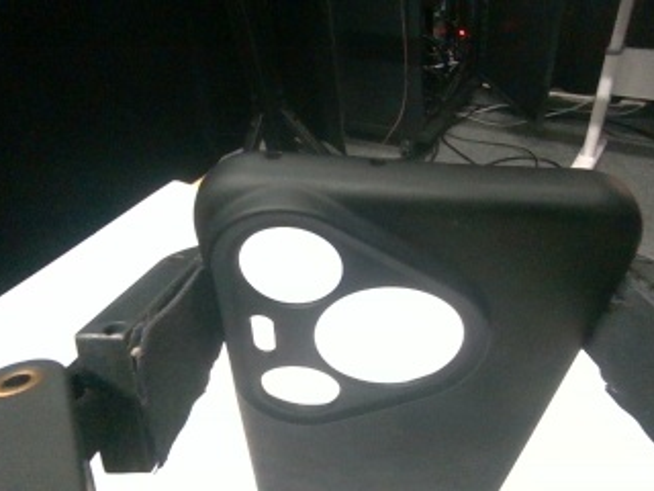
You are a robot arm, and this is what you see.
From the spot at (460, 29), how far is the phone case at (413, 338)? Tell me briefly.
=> Around 204.2 cm.
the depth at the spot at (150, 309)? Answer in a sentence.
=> The camera is 7.2 cm from the spot at (150, 309).
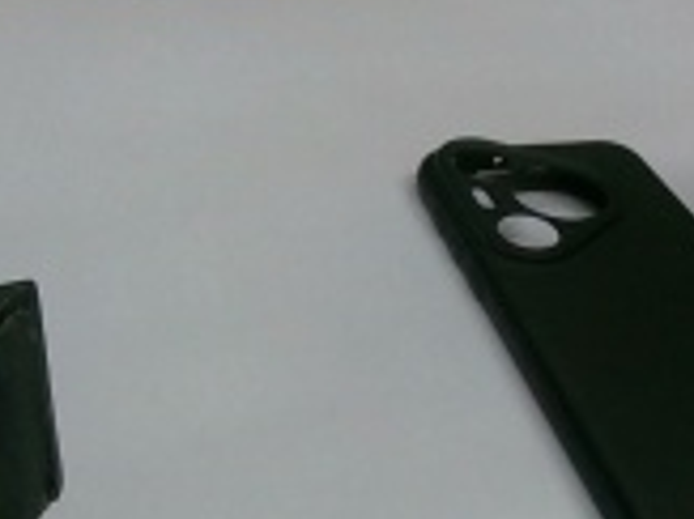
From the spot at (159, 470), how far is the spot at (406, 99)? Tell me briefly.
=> Around 18.4 cm.
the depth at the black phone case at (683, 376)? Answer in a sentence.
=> The camera is 21.4 cm from the black phone case at (683, 376).
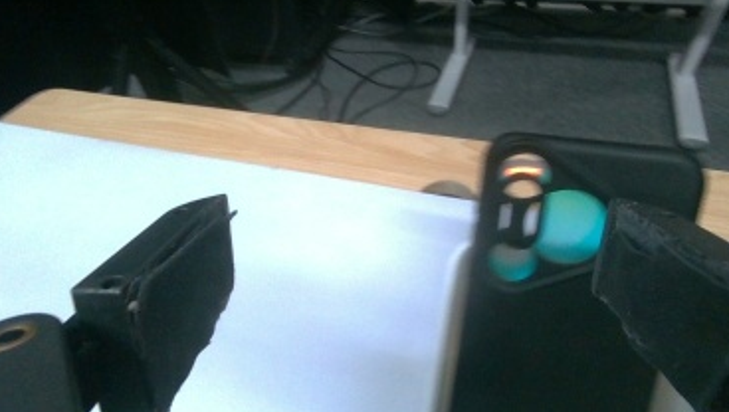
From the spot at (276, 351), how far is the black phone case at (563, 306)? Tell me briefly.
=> Around 17.3 cm.
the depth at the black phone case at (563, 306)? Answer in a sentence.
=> The camera is 17.0 cm from the black phone case at (563, 306).
